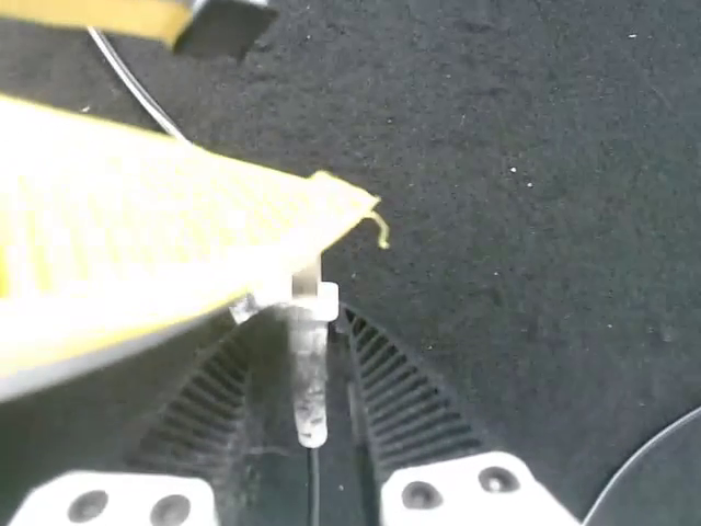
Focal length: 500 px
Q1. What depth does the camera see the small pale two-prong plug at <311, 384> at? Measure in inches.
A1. 4.5 in, roughly.

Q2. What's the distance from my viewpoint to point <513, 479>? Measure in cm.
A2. Depth: 7.3 cm.

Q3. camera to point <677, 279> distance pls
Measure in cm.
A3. Its depth is about 20.9 cm.

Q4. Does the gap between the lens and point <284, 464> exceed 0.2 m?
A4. No.

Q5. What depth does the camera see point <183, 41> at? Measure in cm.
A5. Its depth is about 8.4 cm.

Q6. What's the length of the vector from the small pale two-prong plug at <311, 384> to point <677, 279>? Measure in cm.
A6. roughly 17.6 cm

